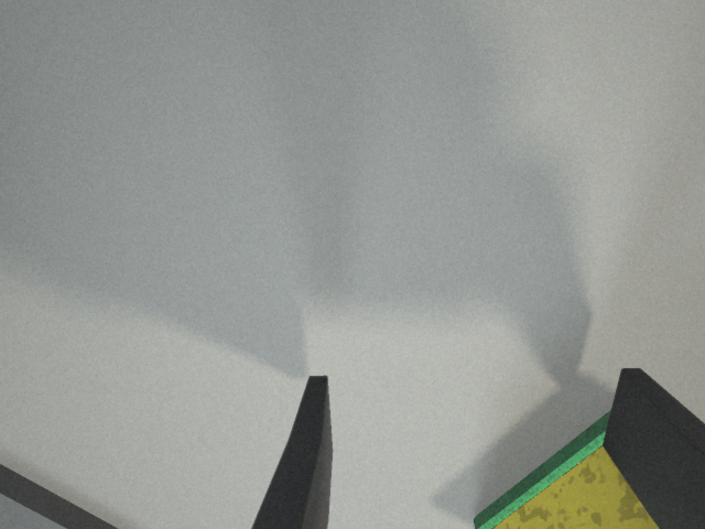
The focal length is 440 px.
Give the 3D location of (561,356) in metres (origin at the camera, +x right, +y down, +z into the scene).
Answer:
(0.054, 0.024, 0.112)

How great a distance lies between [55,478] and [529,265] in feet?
0.540

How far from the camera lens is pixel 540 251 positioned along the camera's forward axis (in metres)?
0.100

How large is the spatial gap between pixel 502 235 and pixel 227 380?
0.083m

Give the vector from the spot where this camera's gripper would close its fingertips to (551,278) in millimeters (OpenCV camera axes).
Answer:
(20, -31, 3)

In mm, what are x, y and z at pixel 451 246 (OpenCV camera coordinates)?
(23, -4, 101)

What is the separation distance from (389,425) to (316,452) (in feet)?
0.180

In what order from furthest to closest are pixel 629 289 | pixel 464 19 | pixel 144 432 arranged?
pixel 144 432 > pixel 629 289 > pixel 464 19

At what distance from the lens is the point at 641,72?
0.273 feet

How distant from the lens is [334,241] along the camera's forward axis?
0.102 meters

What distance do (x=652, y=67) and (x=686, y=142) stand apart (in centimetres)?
1.7

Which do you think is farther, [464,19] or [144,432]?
[144,432]

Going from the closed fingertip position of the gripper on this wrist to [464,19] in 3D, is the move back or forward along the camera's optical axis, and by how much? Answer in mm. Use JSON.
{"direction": "back", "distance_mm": 19}

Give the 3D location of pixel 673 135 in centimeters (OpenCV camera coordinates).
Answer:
(6.4, -2.6, 8.8)

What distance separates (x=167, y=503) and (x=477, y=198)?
5.58 inches

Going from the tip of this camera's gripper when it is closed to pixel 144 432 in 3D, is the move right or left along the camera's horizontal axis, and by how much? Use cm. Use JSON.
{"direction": "left", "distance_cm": 9.1}

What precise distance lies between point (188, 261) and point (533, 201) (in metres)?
0.082

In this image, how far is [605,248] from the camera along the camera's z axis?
3.89 inches

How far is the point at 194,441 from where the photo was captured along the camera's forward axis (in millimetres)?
135

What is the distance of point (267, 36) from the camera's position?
0.085m

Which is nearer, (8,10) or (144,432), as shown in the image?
(8,10)

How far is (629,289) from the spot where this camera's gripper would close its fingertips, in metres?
0.048

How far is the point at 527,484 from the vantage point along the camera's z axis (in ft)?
0.423

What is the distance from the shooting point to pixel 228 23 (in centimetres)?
8.4

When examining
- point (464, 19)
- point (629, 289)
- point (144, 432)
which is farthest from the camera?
point (144, 432)

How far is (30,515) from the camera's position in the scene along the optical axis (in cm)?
14.4

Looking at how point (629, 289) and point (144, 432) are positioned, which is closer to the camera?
point (629, 289)
